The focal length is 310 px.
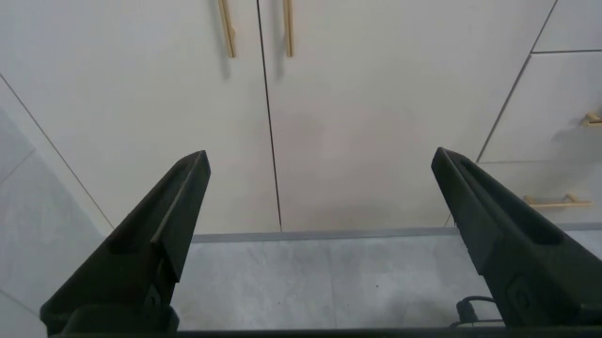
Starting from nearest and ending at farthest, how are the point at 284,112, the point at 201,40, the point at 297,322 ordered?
the point at 201,40
the point at 284,112
the point at 297,322

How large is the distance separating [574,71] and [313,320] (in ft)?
2.184

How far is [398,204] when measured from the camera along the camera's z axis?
2.191 ft

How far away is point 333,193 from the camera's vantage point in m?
0.632

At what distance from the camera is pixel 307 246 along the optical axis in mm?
807

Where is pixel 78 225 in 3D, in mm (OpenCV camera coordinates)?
(-447, 108, 614)

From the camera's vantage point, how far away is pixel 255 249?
80.2 centimetres

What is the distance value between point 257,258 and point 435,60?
0.598m

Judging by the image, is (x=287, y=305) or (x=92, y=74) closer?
(x=92, y=74)

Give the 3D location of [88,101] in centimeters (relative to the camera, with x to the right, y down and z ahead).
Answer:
(-32.0, -10.8, 46.2)

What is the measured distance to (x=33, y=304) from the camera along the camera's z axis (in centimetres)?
52.1

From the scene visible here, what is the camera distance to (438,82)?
0.470 meters

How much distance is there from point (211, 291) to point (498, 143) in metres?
0.692

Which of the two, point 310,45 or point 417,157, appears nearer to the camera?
point 310,45

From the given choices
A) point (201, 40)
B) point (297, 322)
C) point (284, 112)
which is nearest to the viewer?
point (201, 40)

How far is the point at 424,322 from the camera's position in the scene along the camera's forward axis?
2.239 ft

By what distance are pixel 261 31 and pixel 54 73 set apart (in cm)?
30.4

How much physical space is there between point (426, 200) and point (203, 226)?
49.3 centimetres

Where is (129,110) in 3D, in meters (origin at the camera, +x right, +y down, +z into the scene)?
(-0.265, -0.097, 0.475)

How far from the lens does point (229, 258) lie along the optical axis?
784 mm

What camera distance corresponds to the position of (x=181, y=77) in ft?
1.452

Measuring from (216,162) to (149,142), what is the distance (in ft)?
0.384

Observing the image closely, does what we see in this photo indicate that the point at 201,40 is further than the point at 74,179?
No
